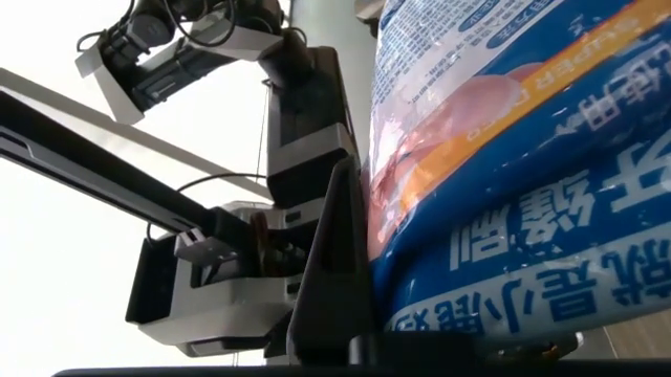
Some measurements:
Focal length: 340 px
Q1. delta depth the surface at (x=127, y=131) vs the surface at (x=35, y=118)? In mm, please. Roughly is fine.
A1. 1321

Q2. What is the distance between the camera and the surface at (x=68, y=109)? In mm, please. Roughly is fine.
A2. 1478

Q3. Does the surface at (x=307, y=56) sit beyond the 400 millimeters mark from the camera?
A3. yes

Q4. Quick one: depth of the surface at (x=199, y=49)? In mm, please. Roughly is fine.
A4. 511

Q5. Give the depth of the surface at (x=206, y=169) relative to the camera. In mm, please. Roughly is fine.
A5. 1827

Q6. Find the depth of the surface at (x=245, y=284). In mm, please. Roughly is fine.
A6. 393

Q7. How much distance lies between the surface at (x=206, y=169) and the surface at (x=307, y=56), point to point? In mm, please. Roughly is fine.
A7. 1408

